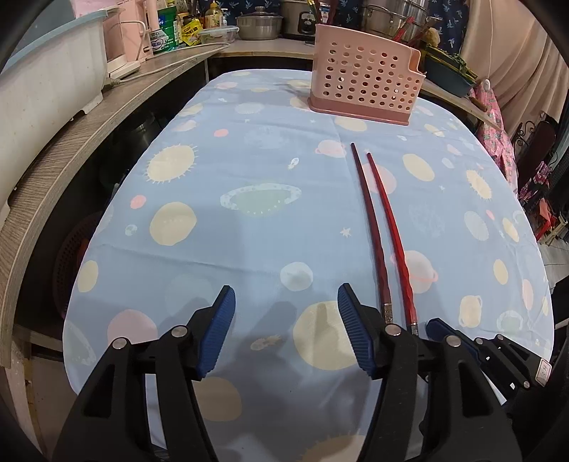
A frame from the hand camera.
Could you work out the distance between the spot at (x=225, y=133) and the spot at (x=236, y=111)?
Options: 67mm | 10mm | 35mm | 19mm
67mm
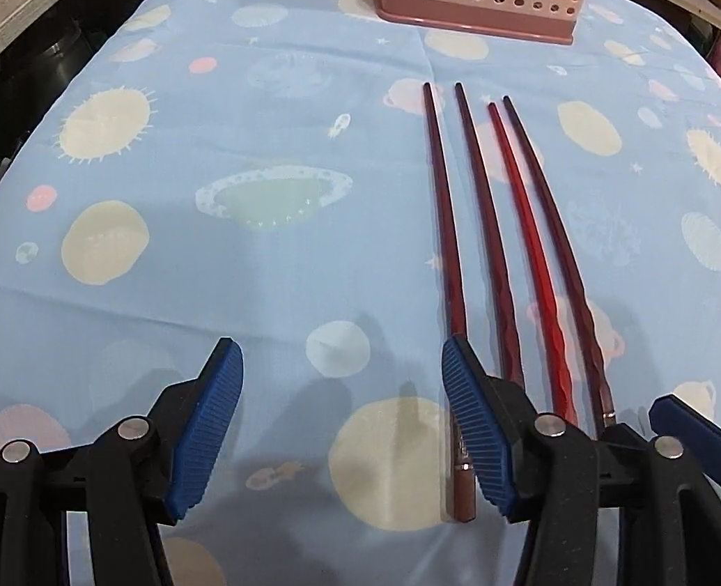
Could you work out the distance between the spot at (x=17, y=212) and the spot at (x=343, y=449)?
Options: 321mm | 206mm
206mm
